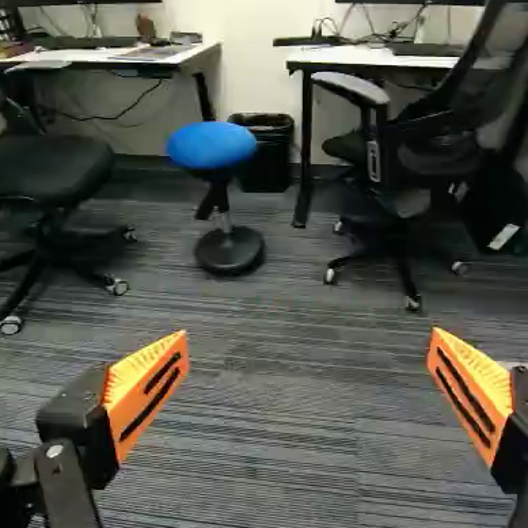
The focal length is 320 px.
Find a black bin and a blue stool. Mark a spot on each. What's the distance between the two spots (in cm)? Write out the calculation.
Black bin: at (266, 171), depth ~ 194.6 cm
Blue stool: at (209, 149), depth ~ 106.8 cm
Gap in the image plane ~ 20.9 cm
Depth gap = 194.6 - 106.8 = 87.8 cm
Straight-line distance = sqrt(gap in the image plane**2 + depth gap**2) = sqrt(20.9**2 + 87.8**2) = 90.3 cm
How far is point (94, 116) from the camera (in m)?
2.051
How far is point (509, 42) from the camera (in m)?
0.789
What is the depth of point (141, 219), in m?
1.775
